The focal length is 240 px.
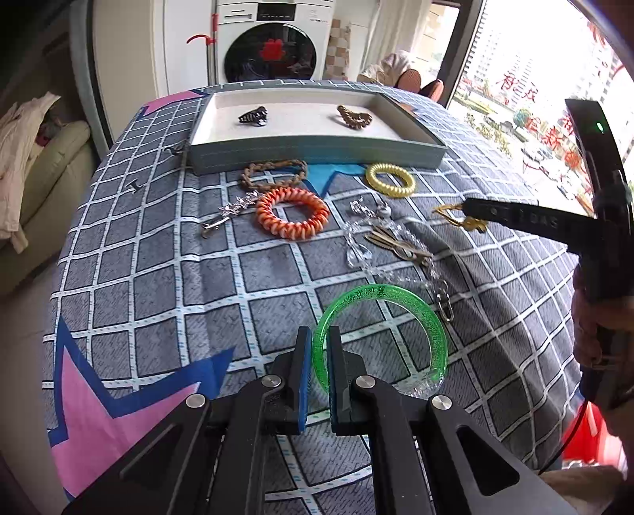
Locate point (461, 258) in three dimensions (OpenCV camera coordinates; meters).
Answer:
(0.124, -0.011, 0.189)

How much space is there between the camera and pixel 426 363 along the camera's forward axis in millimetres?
137

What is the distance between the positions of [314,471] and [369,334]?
0.09 meters

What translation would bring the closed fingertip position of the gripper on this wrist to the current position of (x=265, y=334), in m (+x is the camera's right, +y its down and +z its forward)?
(-0.031, 0.002, 0.005)

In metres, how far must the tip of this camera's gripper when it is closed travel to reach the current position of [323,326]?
0.006

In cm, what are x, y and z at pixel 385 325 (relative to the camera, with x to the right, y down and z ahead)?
(4.2, 3.5, 14.9)

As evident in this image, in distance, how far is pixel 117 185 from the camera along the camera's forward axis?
0.20 metres

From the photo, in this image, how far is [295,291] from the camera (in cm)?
15.4

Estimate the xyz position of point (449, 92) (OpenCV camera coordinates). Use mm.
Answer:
(671, -925, 877)

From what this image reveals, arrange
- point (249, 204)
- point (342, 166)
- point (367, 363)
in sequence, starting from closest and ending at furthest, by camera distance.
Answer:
point (367, 363) < point (249, 204) < point (342, 166)

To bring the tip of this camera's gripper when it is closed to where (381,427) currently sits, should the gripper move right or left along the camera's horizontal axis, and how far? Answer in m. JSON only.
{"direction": "right", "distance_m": 0.017}

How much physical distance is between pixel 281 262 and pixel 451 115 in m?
0.64

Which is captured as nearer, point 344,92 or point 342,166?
point 342,166

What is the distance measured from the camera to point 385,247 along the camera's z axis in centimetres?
18.4

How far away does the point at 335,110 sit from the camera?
33.1cm

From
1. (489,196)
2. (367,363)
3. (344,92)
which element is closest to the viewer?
(367,363)

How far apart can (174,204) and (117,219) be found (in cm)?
6.9

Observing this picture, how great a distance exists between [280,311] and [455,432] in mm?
115

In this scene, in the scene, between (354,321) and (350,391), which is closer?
(350,391)

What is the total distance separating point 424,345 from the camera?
145 mm

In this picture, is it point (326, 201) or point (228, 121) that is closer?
point (326, 201)

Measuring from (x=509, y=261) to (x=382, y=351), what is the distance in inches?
7.28

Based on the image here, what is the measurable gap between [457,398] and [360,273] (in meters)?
0.11

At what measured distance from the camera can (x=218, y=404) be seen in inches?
2.66

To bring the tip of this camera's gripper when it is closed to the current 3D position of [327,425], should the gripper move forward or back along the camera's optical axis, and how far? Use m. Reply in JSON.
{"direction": "back", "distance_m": 0.019}

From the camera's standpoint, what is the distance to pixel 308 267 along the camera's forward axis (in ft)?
0.54

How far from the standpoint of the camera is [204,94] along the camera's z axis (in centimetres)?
35.9
